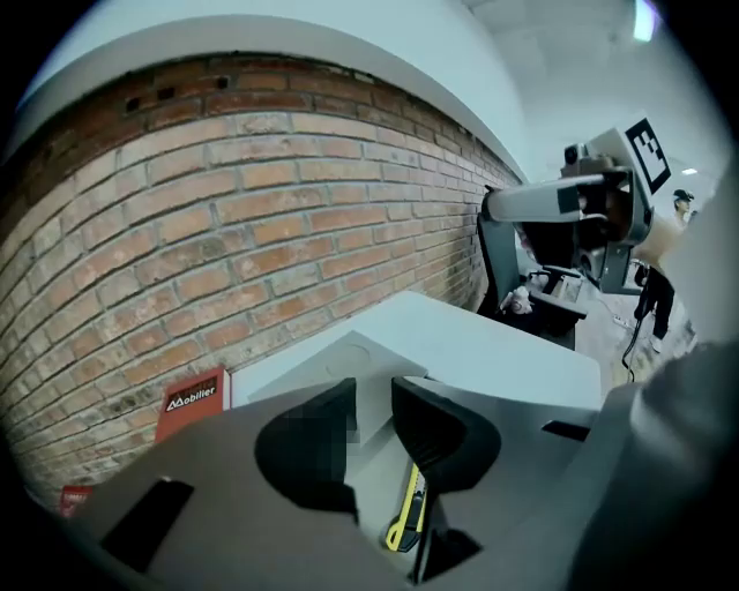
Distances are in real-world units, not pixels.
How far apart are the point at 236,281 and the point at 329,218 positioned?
9.65 inches

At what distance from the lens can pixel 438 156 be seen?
1.805 ft

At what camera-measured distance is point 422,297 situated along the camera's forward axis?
1.842 ft

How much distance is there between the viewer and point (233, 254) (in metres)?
0.28

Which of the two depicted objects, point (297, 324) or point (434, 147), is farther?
point (434, 147)

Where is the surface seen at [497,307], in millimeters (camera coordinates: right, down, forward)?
(621, 62, 748)

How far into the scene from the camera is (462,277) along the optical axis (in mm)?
919

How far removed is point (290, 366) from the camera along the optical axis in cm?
34.9

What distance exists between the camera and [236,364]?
0.33 m

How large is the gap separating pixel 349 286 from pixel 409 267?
0.821ft

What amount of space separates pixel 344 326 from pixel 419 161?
0.60 meters

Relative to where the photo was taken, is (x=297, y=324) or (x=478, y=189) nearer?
(x=297, y=324)

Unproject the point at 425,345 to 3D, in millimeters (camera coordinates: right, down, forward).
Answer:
(119, 111, 363)

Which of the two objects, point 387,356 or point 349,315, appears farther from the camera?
point 349,315

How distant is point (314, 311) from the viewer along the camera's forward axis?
0.43 meters

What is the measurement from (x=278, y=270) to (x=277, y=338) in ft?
0.53

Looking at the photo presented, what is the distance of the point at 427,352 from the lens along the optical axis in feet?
1.12
